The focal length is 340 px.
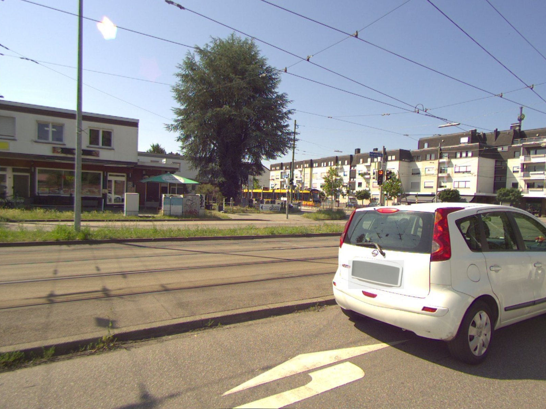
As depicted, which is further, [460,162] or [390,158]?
[390,158]

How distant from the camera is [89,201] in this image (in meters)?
21.8

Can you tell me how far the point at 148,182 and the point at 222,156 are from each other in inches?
410

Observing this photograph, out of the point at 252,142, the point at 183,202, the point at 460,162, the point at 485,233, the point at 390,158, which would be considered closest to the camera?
the point at 485,233

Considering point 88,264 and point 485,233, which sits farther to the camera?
point 88,264

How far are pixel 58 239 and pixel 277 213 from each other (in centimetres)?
2063

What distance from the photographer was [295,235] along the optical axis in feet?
42.8

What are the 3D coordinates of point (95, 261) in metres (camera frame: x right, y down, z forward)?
(-3.69, 1.14, 6.77)

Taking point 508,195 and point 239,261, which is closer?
point 239,261

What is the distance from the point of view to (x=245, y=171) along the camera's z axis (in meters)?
37.6

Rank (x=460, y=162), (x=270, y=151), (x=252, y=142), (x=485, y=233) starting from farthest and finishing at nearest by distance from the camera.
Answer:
(x=460, y=162) > (x=270, y=151) > (x=252, y=142) > (x=485, y=233)

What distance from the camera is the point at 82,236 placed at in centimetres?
929

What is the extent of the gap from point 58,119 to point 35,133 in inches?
68.9

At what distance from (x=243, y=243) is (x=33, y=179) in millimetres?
21874

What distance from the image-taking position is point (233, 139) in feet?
123

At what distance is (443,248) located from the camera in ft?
11.0

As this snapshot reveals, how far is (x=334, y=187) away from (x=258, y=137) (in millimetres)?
46053

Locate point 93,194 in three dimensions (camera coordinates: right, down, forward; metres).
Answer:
(-14.51, -0.75, 26.39)

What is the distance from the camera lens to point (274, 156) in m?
42.7

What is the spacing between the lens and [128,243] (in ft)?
30.7

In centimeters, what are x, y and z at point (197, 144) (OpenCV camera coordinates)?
(-932, -709, 4095)

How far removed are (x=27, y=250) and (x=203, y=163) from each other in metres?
28.7

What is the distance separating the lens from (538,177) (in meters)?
61.0
